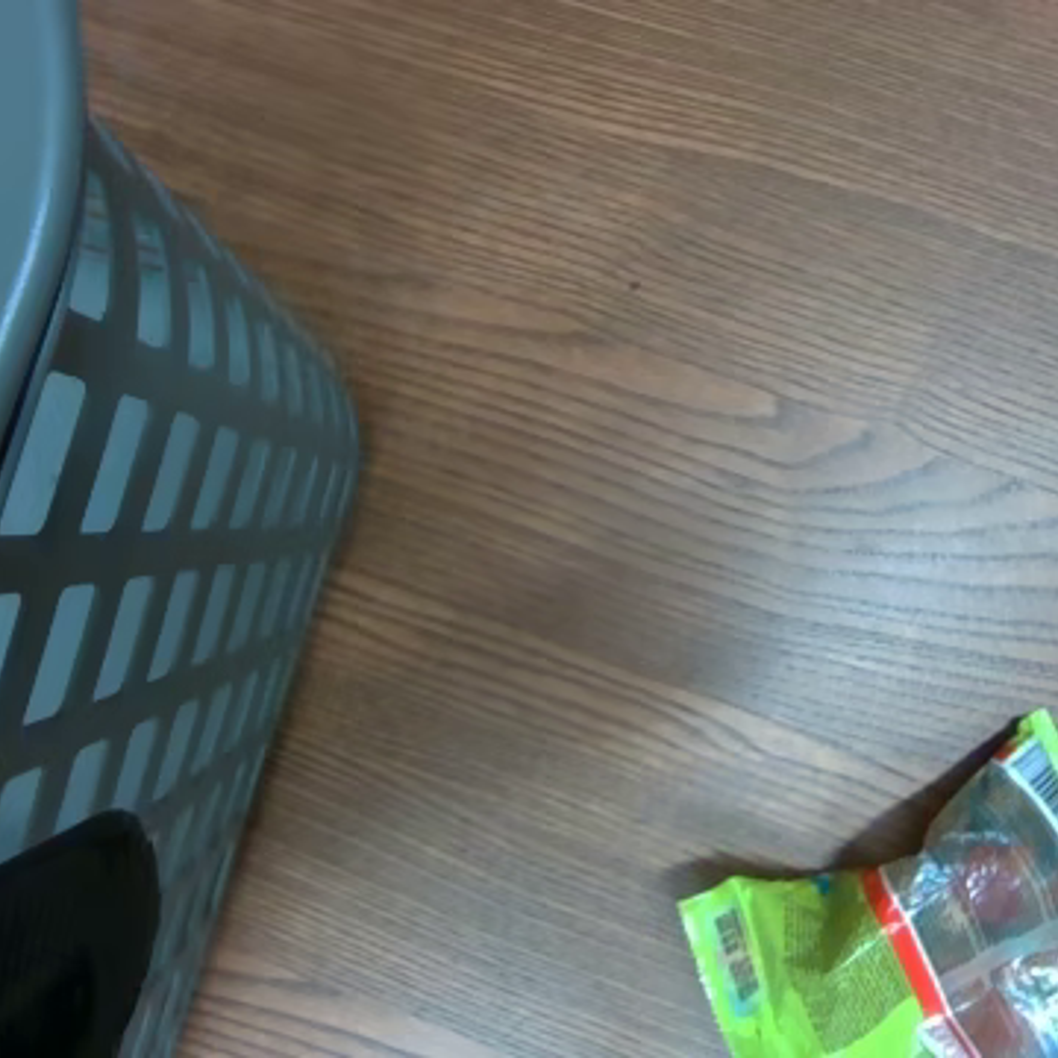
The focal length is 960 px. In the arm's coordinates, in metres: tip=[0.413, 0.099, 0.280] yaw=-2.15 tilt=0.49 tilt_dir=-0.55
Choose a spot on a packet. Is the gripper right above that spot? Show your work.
Packet: at (956, 953)
Going straight down, the gripper lands at: (654, 643)
Error right in the image ≈ 0.109 m
Error up in the image ≈ -0.106 m
Image right, in the arm's axes = (cos(yaw), sin(yaw)) = (cos(-2.15), sin(-2.15)) = (-0.547, -0.837)
Image up, in the arm's axes = (-sin(yaw), cos(yaw)) = (0.837, -0.547)
Move = error right × image right + error up × image up = 0.109 × (-0.547, -0.837) + (-0.106) × (0.837, -0.547) = (-0.148, -0.033) m
Goal = tip + move = (0.413, 0.099) + (-0.148, -0.033) = (0.265, 0.066) m
Distance to move = √((-0.148)² + (-0.033)²) = 0.152 m
Lined up (within 0.02 m)? 0.152 ≥ 0.02, so no
